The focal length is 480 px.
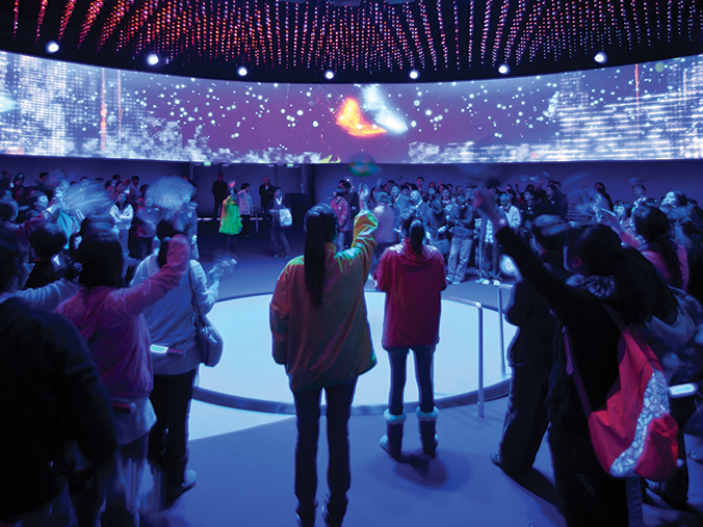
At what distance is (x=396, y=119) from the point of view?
1409 cm

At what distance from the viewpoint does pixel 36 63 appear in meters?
11.0

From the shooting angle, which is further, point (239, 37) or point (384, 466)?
point (239, 37)

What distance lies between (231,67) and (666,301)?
44.4 feet

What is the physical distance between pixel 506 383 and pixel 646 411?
292 cm

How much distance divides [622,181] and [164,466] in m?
13.8

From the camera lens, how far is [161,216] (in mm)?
2575

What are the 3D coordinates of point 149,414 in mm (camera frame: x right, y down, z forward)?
(-910, 677, 2119)

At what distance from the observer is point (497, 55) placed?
39.3 feet

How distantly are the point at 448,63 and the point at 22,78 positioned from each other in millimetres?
10544

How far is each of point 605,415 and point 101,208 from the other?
15.1 ft

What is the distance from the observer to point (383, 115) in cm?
1414

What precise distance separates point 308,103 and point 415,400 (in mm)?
11705

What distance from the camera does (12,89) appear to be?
1071 centimetres

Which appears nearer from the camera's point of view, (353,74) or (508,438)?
(508,438)

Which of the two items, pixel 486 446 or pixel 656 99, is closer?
pixel 486 446

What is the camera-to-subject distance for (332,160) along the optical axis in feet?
47.2

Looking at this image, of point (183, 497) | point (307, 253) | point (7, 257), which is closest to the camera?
point (7, 257)

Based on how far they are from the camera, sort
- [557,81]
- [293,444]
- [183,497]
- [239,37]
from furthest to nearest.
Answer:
[557,81] → [239,37] → [293,444] → [183,497]

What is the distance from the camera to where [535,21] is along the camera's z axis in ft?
30.5

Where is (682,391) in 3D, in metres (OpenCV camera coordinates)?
(1.28, 0.50, 1.87)

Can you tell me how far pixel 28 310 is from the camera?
1.21 m

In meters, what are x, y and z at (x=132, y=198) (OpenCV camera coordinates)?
(-4.74, -1.41, 10.19)
